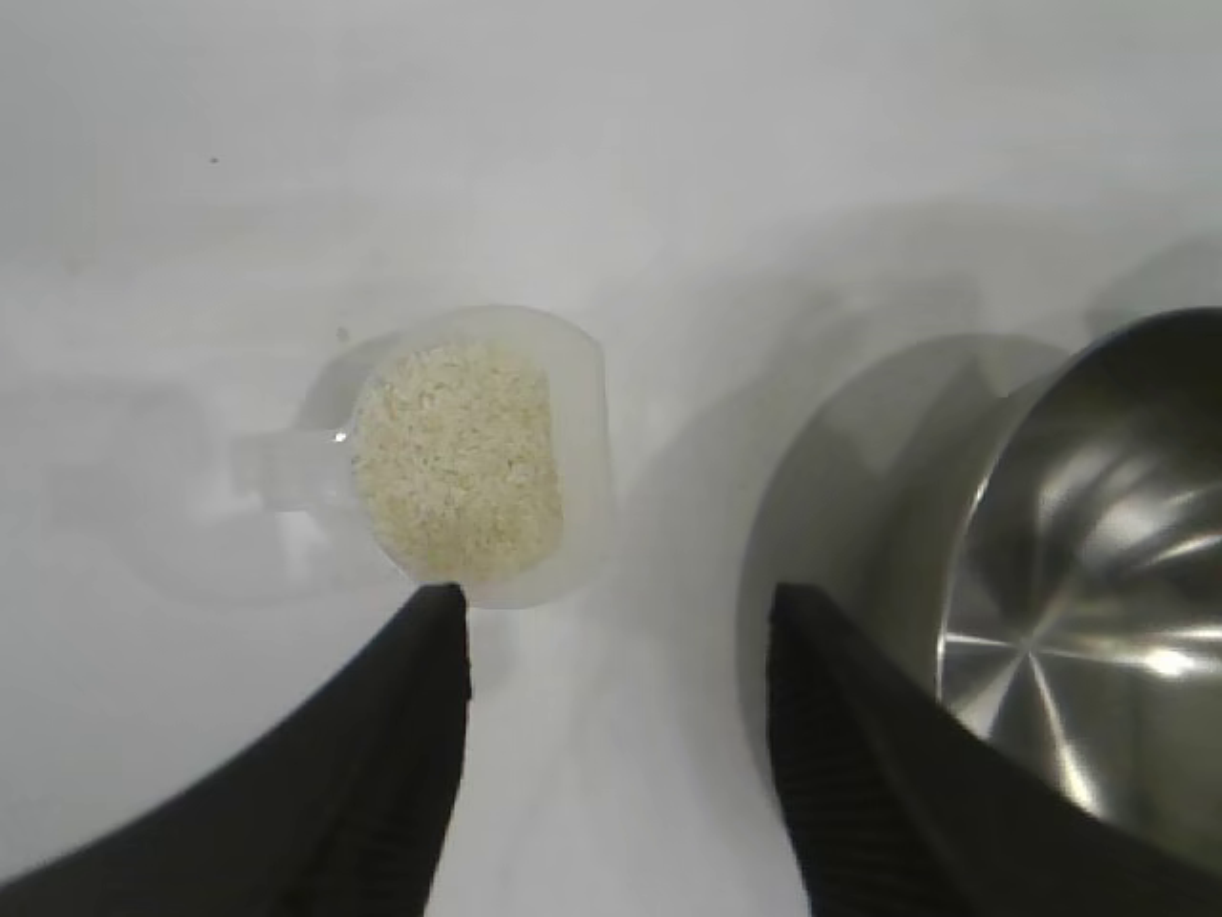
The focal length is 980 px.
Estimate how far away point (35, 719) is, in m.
0.250
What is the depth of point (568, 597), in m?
0.303
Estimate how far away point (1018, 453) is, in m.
0.344
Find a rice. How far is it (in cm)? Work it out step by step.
Pixel: (451, 438)
Edges: (442, 347), (468, 584)
Apparent span = √((468 − 442)² + (584 − 347)²) = 238 px
Real span ≈ 6.0 cm
Distance from the camera = focal length × real span / apparent span = 980 × 6.0 / 238 = 24.7 cm
